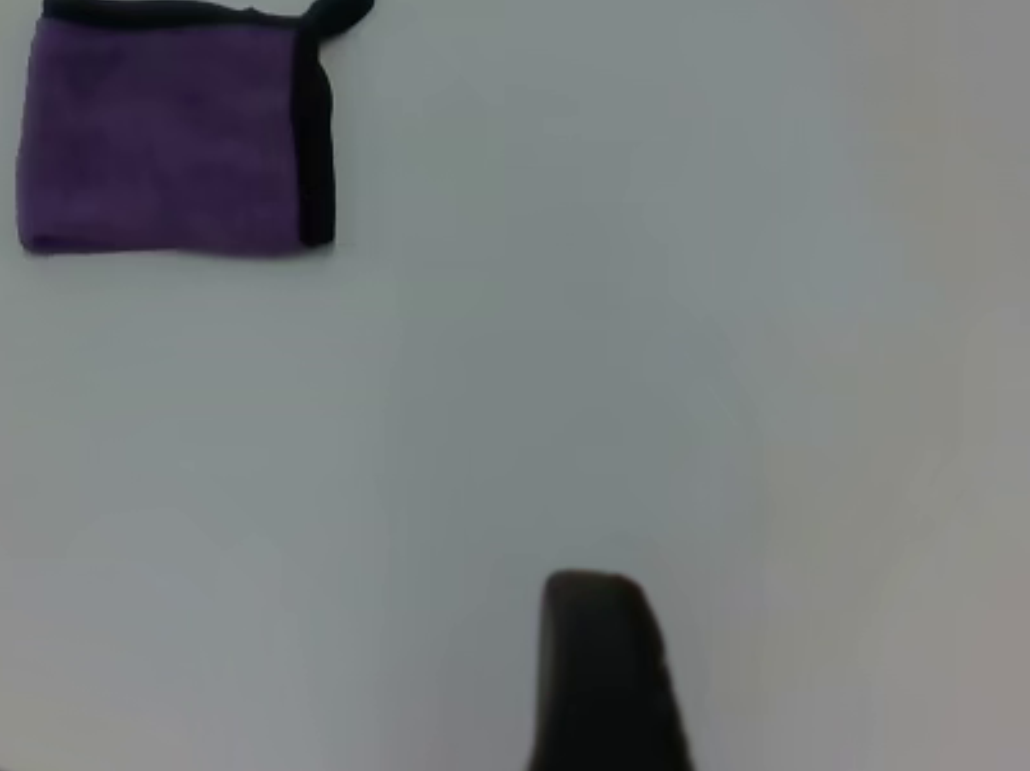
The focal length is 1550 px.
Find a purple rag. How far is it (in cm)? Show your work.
Location: (172, 113)
Edge pixels: (24, 115), (329, 115)
Apparent size = 329 − 24 = 305 px
Real size ≈ 11.2 cm
Depth = focal length × real size ÷ apparent size = 1550 × 11.2 ÷ 305 = 56.9 cm
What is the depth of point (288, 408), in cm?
52.2
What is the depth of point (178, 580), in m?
0.49
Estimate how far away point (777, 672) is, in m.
0.47
